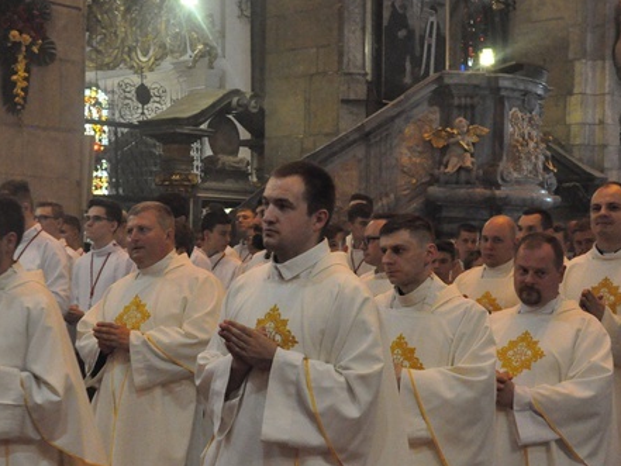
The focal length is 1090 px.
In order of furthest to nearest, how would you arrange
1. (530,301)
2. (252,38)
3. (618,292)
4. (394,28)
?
(252,38) → (394,28) → (618,292) → (530,301)

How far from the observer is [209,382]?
13.2 ft

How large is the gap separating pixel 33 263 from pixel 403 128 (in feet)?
22.0

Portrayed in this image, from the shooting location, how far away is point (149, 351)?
5232mm

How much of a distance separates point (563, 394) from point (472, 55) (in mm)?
19097

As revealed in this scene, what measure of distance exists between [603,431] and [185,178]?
30.6ft

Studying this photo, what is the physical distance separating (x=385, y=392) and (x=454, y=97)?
9.50 meters

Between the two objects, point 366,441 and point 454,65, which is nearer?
point 366,441

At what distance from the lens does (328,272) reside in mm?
3875

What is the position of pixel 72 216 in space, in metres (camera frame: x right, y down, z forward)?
(-2.00, -0.14, 9.11)

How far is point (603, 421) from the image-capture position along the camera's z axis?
493cm

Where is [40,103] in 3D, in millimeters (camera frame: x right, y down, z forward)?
(-2358, -1130, 9494)

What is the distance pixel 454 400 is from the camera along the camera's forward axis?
14.9 ft

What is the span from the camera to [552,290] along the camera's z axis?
5.11 metres

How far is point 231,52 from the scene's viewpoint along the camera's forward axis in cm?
2044

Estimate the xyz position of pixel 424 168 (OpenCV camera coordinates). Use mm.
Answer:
(1349, -766, 13014)

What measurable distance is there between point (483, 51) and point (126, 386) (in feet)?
54.1

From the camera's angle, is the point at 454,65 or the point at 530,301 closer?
the point at 530,301

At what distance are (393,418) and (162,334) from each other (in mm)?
1779

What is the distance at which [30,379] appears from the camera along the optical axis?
4.33m

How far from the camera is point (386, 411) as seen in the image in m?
3.80

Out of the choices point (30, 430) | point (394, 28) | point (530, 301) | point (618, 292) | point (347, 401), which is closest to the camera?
point (347, 401)

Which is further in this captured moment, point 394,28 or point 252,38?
point 252,38
